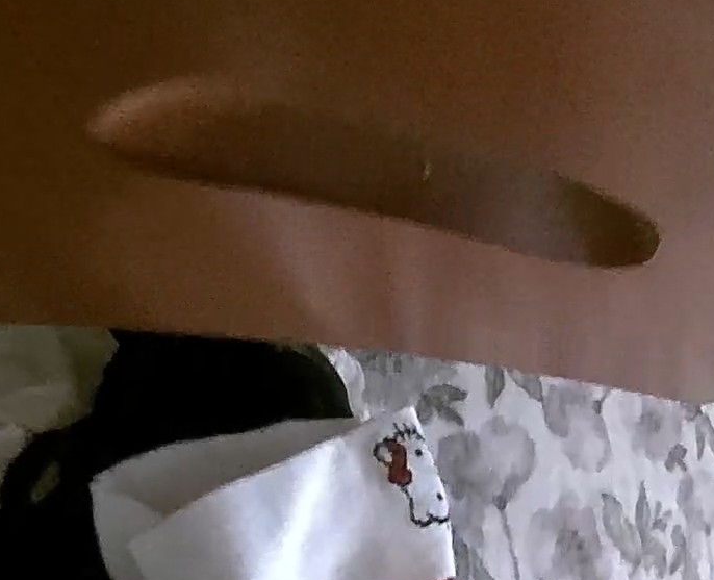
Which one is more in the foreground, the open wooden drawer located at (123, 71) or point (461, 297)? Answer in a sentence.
Weighing the open wooden drawer located at (123, 71) against point (461, 297) for camera distance, the nearer is the open wooden drawer located at (123, 71).
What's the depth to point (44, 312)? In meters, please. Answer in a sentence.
In camera coordinates, point (44, 312) has a depth of 0.12 meters.
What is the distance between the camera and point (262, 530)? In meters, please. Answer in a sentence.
In camera coordinates, point (262, 530) has a depth of 0.14 meters.
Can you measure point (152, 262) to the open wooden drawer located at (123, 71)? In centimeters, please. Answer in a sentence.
The distance separating point (152, 262) and the open wooden drawer located at (123, 71) is roughly 5 centimeters.
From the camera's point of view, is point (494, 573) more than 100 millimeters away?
yes
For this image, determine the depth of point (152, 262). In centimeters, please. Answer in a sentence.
In camera coordinates, point (152, 262) has a depth of 11 centimeters.
